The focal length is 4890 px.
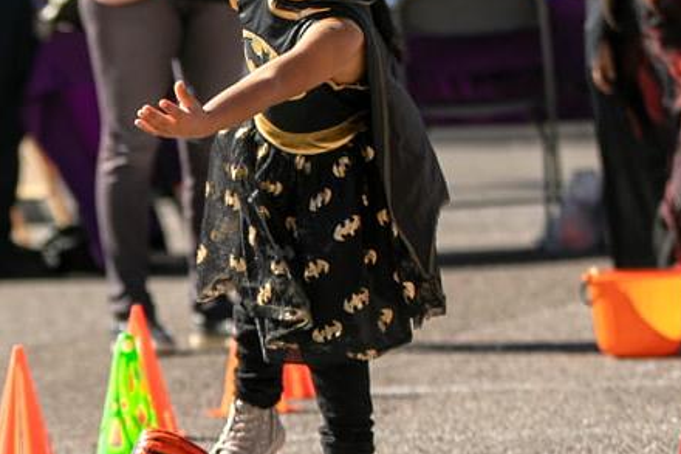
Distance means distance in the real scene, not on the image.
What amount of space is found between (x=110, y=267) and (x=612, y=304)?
68.5 inches

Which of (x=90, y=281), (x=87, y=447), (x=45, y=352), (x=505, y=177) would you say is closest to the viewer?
(x=87, y=447)

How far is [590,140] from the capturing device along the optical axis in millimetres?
38554

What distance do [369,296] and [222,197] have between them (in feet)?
1.74

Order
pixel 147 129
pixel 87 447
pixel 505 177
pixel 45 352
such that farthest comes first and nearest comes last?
pixel 505 177, pixel 45 352, pixel 87 447, pixel 147 129

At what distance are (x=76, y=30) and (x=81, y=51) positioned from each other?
54.5 inches

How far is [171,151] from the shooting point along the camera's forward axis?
72.5 ft

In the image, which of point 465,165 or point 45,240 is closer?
point 45,240

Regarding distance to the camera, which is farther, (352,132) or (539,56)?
(539,56)

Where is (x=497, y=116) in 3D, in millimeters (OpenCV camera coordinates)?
(749, -524, 23295)

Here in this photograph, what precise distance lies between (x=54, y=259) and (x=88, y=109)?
96 cm

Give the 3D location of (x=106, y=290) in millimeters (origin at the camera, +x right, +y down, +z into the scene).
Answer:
(-1024, 277, 21356)

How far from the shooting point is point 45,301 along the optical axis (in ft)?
68.0

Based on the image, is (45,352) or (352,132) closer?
(352,132)

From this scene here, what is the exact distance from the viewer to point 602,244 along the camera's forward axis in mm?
22782

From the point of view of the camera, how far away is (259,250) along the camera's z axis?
10.4m

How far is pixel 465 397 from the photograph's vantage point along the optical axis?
14317mm

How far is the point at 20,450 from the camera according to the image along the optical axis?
11.9 metres

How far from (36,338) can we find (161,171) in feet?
14.5

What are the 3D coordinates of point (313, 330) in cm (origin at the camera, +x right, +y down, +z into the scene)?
(-6, 22, 1029)

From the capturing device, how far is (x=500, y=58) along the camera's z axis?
23386 mm

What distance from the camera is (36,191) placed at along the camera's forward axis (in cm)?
3061

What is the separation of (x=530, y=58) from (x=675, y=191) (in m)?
5.31
